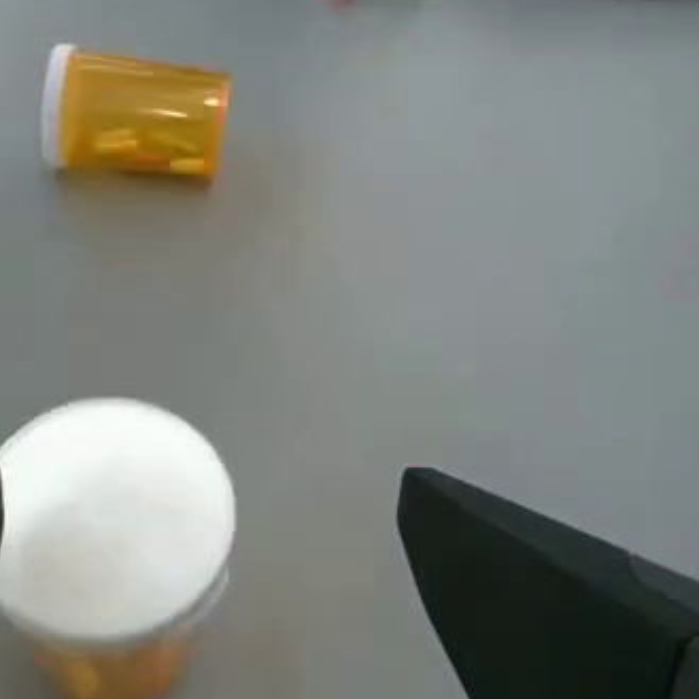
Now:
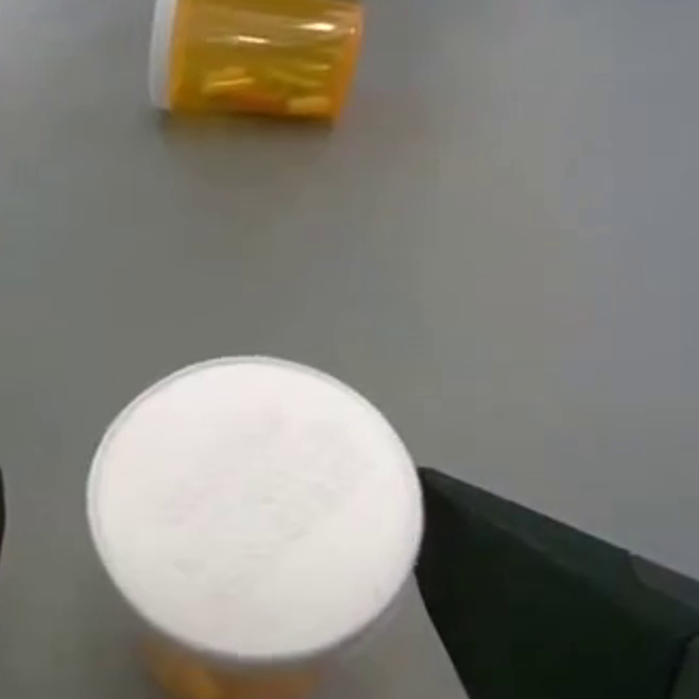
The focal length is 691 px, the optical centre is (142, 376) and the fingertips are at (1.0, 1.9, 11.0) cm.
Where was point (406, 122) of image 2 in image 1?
[274, 181]
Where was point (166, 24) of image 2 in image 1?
[57, 85]
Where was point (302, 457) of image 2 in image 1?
[137, 483]
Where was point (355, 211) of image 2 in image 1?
[227, 262]
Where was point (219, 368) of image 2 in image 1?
[90, 408]
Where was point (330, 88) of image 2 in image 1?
[205, 151]
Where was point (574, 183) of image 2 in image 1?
[416, 237]
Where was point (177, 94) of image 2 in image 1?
[71, 153]
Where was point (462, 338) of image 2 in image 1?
[316, 372]
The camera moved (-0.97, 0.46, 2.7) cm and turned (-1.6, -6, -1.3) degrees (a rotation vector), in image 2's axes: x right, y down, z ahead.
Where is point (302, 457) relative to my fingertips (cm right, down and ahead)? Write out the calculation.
In image 1: (137, 483)
Lens distortion: small
Without the rotation = (137, 483) rotated by (1.6, 6, 1.3) degrees = (207, 464)
Parallax in x = 207 - 302 = -95 px
Pixels from centre = 207 - 142 = 65 px
Depth = (focal length × move right - pixels from centre × move ahead) / parallax = (691 × (-0.97) - 65 × 2.7) / (-95) = (-670.27 - 175.5) / (-95) = -845.77 / (-95) = 8.9 cm
Right of the camera = (x - centre x) × depth / focal length = (302 - 142) × 8.9 / 691 = 2.1 cm
Down from the camera = (y - centre y) × depth / focal length = (457 - 376) × 8.9 / 691 = 1.0 cm
Offset = (right, down, depth) - fingertips = (2.1, 1.0, 8.9) - (1.0, 1.9, 11.0) = (1.1, -0.9, -2.1) cm
Is that point where the fingertips would close? maybe
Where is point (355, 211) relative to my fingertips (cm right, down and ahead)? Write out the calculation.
In image 1: (227, 262)
Lens distortion: small
Without the rotation = (227, 262) rotated by (1.6, 6, 1.3) degrees = (305, 243)
Parallax in x = 305 - 355 = -50 px
Pixels from centre = 305 - 142 = 163 px
Depth = (focal length × move right - pixels from centre × move ahead) / parallax = (691 × (-0.97) - 163 × 2.7) / (-50) = (-670.27 - 440.1) / (-50) = -1110.37 / (-50) = 22.2 cm
Right of the camera = (x - centre x) × depth / focal length = (355 - 142) × 22.2 / 691 = 6.8 cm
Down from the camera = (y - centre y) × depth / focal length = (211 - 376) × 22.2 / 691 = -5.3 cm
Offset = (right, down, depth) - fingertips = (6.8, -5.3, 22.2) - (1.0, 1.9, 11.0) = (5.8, -7.2, 11.2) cm
Is that point where the fingertips would close? no
